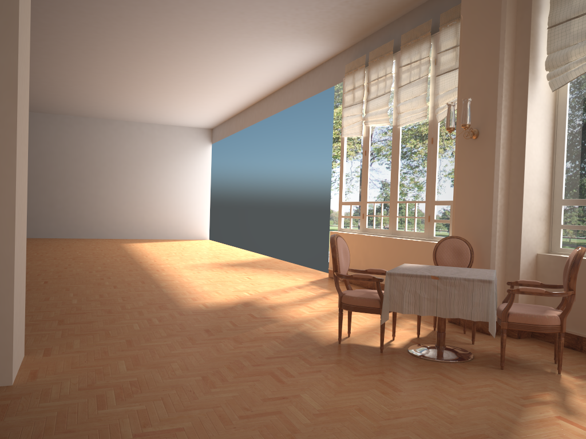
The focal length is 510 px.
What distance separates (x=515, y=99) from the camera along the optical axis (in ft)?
15.7

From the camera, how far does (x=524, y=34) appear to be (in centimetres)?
470

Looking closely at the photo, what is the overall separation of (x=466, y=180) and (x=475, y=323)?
1.50m

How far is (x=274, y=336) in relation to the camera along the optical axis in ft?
14.8

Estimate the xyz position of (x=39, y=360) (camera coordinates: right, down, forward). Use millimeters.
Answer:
(-1802, 960, 3611)

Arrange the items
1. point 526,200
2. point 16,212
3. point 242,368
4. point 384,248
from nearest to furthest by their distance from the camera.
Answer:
point 16,212, point 242,368, point 526,200, point 384,248

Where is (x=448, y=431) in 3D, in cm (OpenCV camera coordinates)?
(81, 107, 264)

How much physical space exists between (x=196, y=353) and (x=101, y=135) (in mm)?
14679

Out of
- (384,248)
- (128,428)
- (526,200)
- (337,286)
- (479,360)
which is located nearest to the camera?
(128,428)

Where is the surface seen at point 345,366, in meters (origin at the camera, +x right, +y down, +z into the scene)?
(0.39, 1.03, 3.70)

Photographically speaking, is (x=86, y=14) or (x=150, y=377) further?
(x=86, y=14)

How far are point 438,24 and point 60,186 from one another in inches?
540

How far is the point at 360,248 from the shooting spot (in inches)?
308

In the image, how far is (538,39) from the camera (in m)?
4.68

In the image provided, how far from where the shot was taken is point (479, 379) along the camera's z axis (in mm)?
3498

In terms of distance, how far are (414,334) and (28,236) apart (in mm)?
14899

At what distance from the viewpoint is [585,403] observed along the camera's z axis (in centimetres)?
311

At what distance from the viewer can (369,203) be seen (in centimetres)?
787

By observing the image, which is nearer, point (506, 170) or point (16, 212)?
point (16, 212)

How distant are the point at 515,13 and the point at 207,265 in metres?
7.03

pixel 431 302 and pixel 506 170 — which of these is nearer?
pixel 431 302

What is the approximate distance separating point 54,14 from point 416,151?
5789 mm

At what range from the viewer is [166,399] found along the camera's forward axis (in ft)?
9.70
